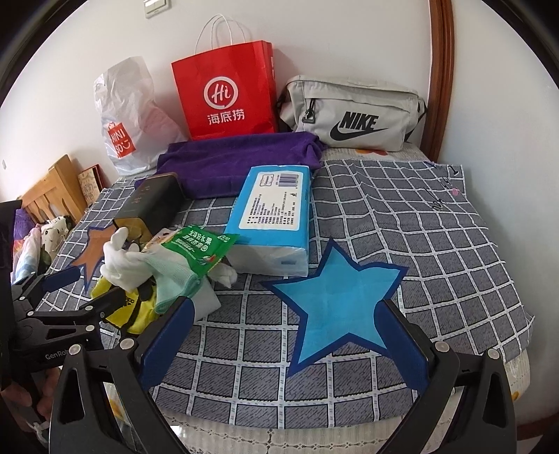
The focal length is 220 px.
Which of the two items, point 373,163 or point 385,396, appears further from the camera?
point 373,163

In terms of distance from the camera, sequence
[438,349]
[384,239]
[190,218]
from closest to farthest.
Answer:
[438,349] < [384,239] < [190,218]

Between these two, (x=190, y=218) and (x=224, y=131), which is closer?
(x=190, y=218)

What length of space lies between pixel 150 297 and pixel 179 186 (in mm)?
218

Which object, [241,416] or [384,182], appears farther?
[384,182]

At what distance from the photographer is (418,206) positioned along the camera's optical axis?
308mm

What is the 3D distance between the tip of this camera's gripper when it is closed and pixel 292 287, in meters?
0.107

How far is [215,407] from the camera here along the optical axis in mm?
146

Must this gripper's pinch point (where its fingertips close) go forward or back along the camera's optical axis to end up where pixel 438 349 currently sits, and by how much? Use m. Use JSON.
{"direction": "back", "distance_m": 0.069}

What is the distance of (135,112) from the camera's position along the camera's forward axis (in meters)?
0.354

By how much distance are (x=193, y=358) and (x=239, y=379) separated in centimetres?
5.5

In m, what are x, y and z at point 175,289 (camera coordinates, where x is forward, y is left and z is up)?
(0.191, 0.107, -0.052)

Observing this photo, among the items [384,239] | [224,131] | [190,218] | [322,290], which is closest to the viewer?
[322,290]

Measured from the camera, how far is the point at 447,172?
0.390 meters

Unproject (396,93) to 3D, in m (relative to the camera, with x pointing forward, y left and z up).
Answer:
(0.385, -0.275, 0.353)

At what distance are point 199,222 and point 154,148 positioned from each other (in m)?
0.308

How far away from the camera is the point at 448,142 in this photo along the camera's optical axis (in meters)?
0.471

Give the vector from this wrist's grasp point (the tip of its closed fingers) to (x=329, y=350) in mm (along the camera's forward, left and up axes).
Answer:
(51, -42, -69)

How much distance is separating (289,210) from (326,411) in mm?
210

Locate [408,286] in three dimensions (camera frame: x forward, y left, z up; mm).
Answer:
(213, -143, -55)

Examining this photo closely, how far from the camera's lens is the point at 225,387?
162 mm

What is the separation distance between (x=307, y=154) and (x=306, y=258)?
261 millimetres

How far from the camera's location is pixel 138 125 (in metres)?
0.374

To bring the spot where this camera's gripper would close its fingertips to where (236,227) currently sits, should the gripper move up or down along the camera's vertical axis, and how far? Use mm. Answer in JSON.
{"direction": "up", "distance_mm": 47}

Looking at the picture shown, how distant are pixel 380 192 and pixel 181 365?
389 mm

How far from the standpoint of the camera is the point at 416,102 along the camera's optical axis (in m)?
0.395

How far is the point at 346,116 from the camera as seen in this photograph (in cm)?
42.2
